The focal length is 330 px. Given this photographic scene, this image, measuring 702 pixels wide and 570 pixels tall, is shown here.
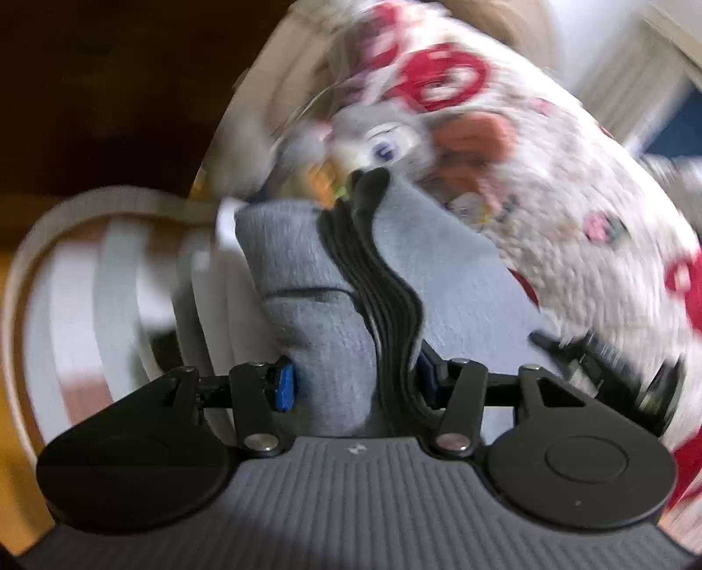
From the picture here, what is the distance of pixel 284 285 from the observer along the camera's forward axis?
0.128m

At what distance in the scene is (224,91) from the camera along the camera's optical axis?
263 mm

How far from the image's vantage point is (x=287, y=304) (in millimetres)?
126

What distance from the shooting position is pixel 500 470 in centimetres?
5.0

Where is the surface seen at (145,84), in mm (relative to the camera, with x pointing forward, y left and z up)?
(210, 185, 166)

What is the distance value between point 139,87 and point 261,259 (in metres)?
0.232

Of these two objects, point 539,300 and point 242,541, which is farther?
point 539,300

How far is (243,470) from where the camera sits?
5.3 cm

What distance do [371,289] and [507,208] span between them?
0.468 m

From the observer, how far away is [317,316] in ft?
0.405

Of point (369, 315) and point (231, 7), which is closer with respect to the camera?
point (369, 315)

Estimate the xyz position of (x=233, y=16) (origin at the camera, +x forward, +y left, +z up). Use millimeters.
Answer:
(201, 103, 219)

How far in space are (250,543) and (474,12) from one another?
3.237 feet

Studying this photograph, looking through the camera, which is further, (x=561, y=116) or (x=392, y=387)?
(x=561, y=116)

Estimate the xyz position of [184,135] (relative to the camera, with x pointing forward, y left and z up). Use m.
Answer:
(0.275, 0.169, 0.137)

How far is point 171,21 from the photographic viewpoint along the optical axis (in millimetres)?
176

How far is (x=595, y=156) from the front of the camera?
18.53 inches

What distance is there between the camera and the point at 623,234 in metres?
0.425

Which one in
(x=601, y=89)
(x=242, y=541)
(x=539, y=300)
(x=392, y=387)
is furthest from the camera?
(x=601, y=89)

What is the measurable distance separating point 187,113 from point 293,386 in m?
0.280

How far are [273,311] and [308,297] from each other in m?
0.015

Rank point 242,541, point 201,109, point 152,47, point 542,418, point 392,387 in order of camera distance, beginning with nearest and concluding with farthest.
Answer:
point 242,541 < point 542,418 < point 392,387 < point 152,47 < point 201,109

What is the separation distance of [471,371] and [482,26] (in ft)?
2.934
